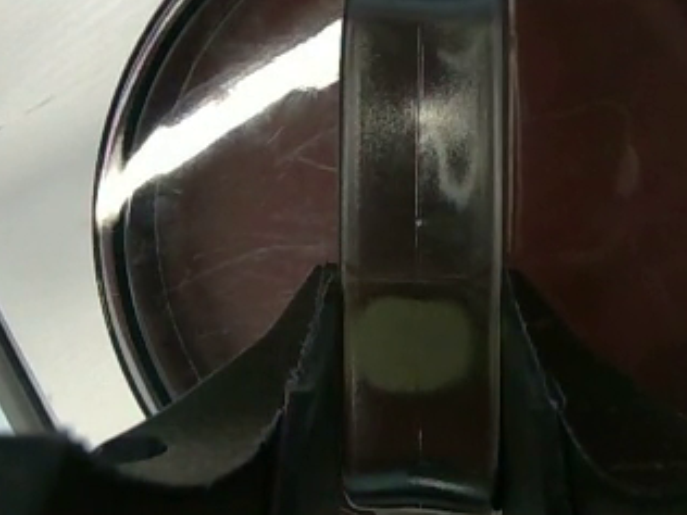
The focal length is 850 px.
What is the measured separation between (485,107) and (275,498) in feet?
0.20

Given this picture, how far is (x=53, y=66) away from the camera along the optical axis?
45.1 cm

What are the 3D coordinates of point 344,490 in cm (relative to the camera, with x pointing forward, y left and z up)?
(12.8, -0.1, -3.3)

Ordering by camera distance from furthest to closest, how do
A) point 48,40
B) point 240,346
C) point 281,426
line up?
point 48,40
point 240,346
point 281,426

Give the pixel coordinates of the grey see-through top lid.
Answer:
[642, 205]

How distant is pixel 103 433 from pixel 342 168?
0.38 meters

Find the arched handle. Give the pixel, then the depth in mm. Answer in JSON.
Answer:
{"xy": [425, 120], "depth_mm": 114}

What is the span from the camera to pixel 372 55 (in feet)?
0.38

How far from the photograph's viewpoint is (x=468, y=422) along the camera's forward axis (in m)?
0.12

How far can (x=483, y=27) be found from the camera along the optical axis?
112 mm

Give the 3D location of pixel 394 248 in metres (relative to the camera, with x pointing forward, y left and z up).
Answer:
(0.118, -0.007, 0.001)

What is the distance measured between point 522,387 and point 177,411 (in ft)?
0.12

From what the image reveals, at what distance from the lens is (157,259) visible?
0.18 m

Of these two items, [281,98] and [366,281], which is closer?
[366,281]

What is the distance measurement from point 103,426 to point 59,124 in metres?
0.16

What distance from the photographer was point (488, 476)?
0.399ft

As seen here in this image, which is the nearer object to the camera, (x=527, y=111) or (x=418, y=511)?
(x=418, y=511)

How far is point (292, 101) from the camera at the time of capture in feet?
0.53

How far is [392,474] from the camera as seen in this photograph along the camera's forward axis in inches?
4.88
